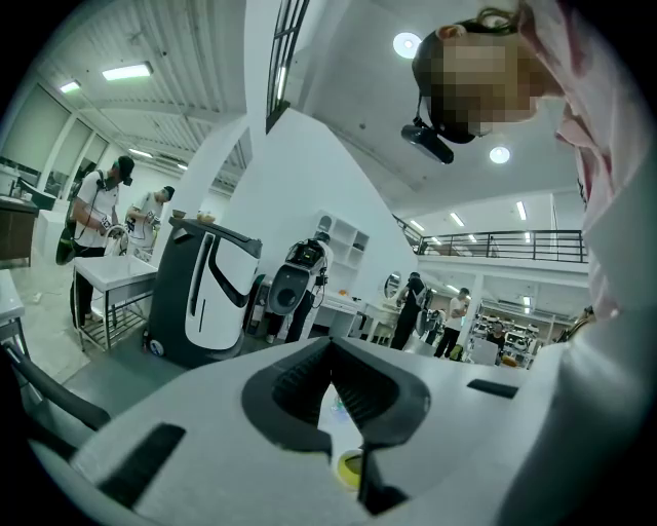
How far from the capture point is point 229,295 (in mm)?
898

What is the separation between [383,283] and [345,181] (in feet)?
6.629

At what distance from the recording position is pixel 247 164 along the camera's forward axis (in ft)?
7.254

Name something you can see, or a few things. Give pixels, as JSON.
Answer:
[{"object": "yellow cup", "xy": [350, 470]}]

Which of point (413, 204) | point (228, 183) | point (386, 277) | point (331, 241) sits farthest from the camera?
point (413, 204)

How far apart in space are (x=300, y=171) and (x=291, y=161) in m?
0.220

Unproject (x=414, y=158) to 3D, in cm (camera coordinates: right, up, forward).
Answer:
(302.3, 362.8, 443.8)

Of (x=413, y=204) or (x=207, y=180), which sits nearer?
(x=207, y=180)

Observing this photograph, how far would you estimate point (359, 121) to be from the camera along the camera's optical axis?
3842 millimetres

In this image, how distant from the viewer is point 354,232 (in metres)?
2.450

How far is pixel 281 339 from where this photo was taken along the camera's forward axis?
5.791ft

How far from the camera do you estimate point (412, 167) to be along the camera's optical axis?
488.1 centimetres

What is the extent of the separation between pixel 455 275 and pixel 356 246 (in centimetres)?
401.2

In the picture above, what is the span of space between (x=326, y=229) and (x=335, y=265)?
0.576m

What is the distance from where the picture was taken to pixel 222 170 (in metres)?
2.822

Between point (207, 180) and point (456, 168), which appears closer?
point (207, 180)

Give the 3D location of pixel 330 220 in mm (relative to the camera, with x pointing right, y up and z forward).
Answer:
(32, 625, 2275)

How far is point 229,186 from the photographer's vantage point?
3.807 meters
